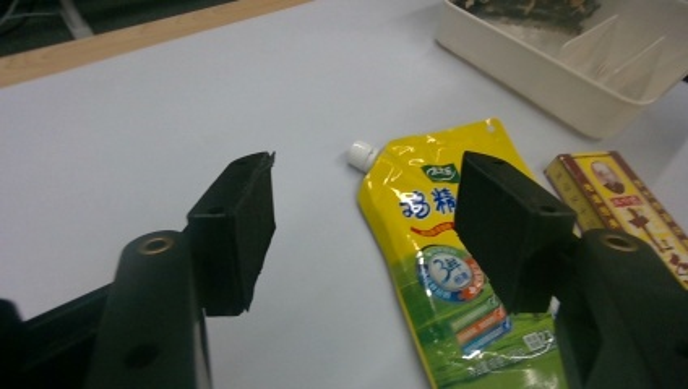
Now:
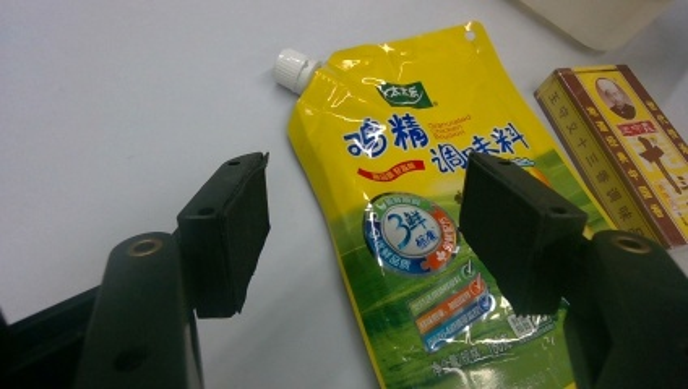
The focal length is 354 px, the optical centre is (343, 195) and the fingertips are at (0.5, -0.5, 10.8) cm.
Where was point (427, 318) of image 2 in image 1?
[464, 333]
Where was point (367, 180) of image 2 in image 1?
[417, 235]
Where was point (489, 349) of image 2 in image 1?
[510, 358]
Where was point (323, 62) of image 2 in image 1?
[382, 149]
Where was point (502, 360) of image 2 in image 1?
[521, 367]
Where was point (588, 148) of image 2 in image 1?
[587, 215]
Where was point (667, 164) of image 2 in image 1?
[652, 229]
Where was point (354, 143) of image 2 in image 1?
[406, 208]
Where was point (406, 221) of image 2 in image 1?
[446, 265]
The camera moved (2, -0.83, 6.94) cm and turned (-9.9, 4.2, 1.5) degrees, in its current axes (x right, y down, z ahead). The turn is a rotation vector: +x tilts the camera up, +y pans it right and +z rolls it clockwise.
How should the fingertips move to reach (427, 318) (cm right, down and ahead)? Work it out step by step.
Same point in image 1: (464, 333)
Lens distortion: small
Corrected for the turn = (464, 333) rotated by (9.9, -4.2, -1.5) degrees = (433, 262)
Disparity in y = 262 - 318 = -56 px
Pixels from centre = 262 - 195 = 67 px
Depth = (focal length × move down - pixels from centre × move ahead) / disparity = (354 × (-0.83) - 67 × 6.94) / (-56) = (-293.82 - 464.98) / (-56) = -758.8 / (-56) = 13.5 cm
Right of the camera = (x - centre x) × depth / focal length = (427 - 343) × 13.5 / 354 = 3.2 cm
Down from the camera = (y - centre y) × depth / focal length = (318 - 195) × 13.5 / 354 = 4.7 cm
Offset = (right, down, depth) - fingertips = (3.2, 4.7, 13.5) - (0.5, -0.5, 10.8) = (2.7, 5.2, 2.7) cm
If I closed now, would that point be between the fingertips? no
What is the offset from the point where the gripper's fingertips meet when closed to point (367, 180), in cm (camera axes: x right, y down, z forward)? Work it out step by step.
Same point in image 1: (417, 235)
Lens distortion: small
Corrected for the turn = (417, 235) rotated by (9.9, -4.2, -1.5) degrees = (390, 172)
Disparity in x = 390 - 367 = 23 px
Pixels from centre = 390 - 343 = 47 px
Depth = (focal length × move right - pixels from centre × move ahead) / disparity = (354 × 2 - 47 × 6.94) / 23 = (708 - 326.18) / 23 = 381.82 / 23 = 16.6 cm
Right of the camera = (x - centre x) × depth / focal length = (367 - 343) × 16.6 / 354 = 1.1 cm
Down from the camera = (y - centre y) × depth / focal length = (180 - 195) × 16.6 / 354 = -0.7 cm
Offset = (right, down, depth) - fingertips = (1.1, -0.7, 16.6) - (0.5, -0.5, 10.8) = (0.6, -0.2, 5.8) cm
If I closed now, would that point be between the fingertips? no
